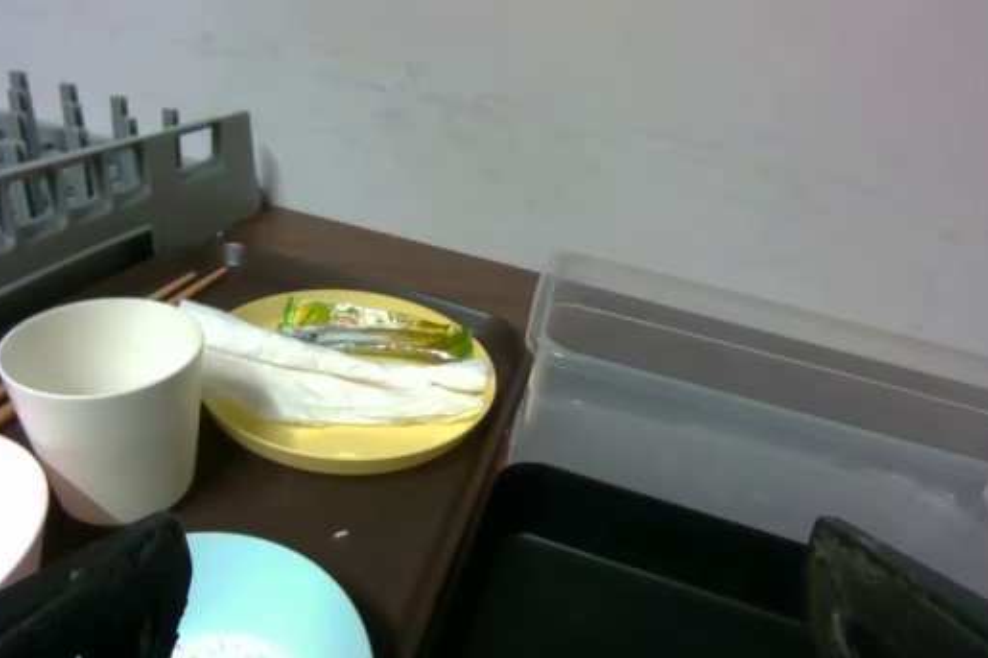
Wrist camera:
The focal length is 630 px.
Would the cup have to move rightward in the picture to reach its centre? Yes.
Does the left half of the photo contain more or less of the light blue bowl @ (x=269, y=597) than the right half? More.
